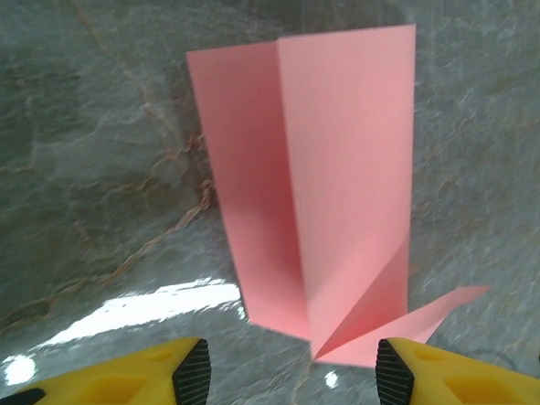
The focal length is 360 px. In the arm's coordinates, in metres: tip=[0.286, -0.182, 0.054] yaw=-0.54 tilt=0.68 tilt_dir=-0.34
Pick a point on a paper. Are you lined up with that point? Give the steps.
Paper: at (307, 114)
Where the gripper would land if lowered vertically: (216, 288)
Offset right in the image ≈ 0.039 m
Offset up in the image ≈ 0.057 m
Image right, in the arm's axes = (cos(yaw), sin(yaw)) = (cos(-0.54), sin(-0.54)) = (0.858, -0.514)
Image up, in the arm's axes = (-sin(yaw), cos(yaw)) = (0.514, 0.858)
Move = offset right × image right + offset up × image up = 0.039 × (0.858, -0.514) + 0.057 × (0.514, 0.858) = (0.063, 0.029) m
New position = tip + move = (0.286, -0.182) + (0.063, 0.029) = (0.349, -0.153) m
Length of the move = √(0.063² + 0.029²) = 0.069 m
Lined up (within 0.02 m)? 0.069 ≥ 0.02, so no
